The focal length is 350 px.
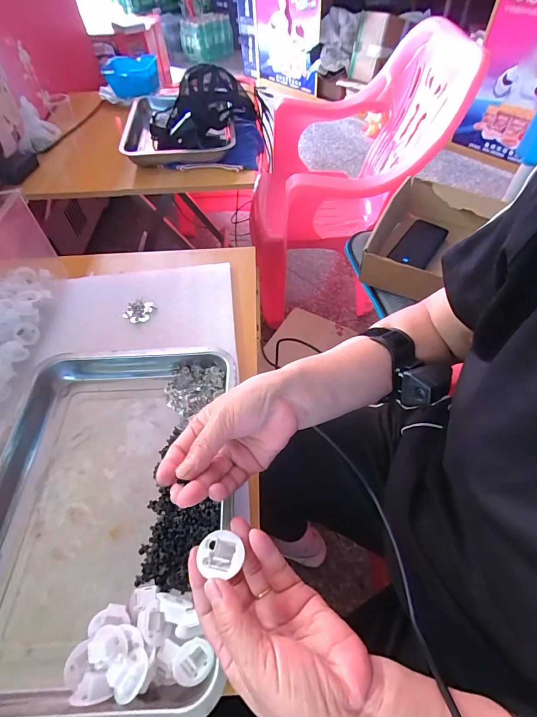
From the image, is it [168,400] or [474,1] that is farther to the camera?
[474,1]

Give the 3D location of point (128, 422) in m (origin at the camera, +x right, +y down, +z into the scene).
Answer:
(-0.185, 0.084, 0.467)

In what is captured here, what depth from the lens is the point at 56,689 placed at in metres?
0.312

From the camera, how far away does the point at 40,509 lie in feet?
1.333

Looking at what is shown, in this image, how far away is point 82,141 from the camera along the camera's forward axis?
980mm

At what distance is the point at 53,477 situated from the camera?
42.5 cm

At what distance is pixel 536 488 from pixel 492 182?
1982 mm

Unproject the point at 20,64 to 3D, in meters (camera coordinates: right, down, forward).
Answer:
(-0.632, -0.750, 0.894)

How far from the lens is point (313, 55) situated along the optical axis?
6.401 feet

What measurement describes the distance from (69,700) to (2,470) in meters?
0.243

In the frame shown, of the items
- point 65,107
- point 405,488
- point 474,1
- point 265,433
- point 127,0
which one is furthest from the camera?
point 127,0

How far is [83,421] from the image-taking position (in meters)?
0.472

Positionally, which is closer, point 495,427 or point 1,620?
point 495,427

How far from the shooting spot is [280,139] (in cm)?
109.2

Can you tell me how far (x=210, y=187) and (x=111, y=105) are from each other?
541 mm

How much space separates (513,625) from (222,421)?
0.796ft

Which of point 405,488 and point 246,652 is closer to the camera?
point 246,652

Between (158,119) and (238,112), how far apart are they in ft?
0.725

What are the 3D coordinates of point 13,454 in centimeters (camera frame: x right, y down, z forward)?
(-30.8, 11.5, 42.9)

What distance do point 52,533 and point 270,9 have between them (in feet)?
8.388

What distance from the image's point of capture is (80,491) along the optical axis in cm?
41.7

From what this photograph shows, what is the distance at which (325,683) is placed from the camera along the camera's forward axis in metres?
0.213

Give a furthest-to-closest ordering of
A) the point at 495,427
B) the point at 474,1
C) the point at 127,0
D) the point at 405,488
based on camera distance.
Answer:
the point at 127,0 > the point at 474,1 > the point at 405,488 > the point at 495,427
